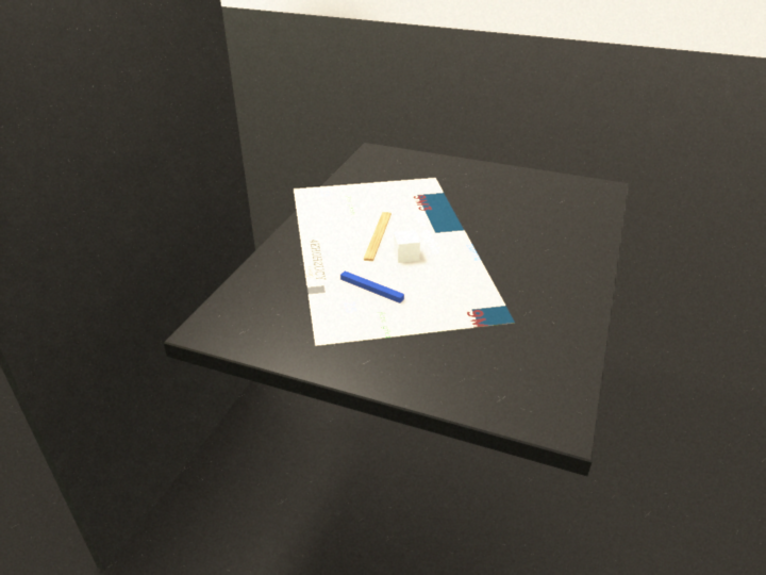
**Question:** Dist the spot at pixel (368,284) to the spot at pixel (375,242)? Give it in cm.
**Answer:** 13.1 centimetres

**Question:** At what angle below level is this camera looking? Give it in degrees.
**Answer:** 36 degrees

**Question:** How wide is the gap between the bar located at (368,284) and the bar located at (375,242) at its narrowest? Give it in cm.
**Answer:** 5.2 centimetres

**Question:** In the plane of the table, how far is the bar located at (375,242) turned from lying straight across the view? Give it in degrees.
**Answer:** 79 degrees

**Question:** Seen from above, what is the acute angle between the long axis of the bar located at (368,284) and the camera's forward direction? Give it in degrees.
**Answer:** 57 degrees

